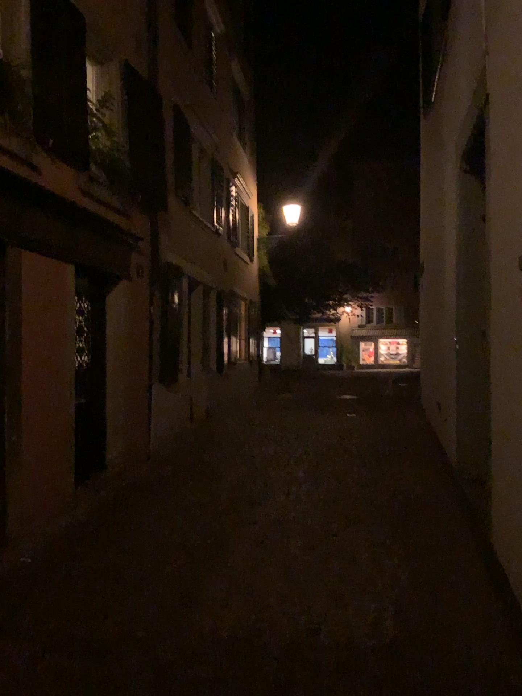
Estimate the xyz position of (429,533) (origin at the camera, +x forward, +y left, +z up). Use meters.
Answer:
(4.25, -1.24, -1.41)

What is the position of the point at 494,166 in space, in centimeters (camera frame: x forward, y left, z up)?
(344, -139, 103)

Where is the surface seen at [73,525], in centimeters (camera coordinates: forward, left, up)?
(452, 145, -143)

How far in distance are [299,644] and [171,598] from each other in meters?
0.88

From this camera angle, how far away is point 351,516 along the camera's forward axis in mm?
4672

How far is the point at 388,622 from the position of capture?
3.05 meters

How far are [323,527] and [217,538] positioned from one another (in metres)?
0.82

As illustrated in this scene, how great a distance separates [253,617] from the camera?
3.16 m

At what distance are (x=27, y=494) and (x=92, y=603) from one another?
1.24 m

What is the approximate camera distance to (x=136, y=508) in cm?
496

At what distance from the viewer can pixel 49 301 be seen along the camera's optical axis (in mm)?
4539

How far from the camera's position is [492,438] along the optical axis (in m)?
3.51

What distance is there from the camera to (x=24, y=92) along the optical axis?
3.88m

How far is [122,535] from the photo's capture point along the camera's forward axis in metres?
4.34

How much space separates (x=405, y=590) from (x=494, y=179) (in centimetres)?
247

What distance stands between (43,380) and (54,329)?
434 millimetres

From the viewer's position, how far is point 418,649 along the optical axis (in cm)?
279
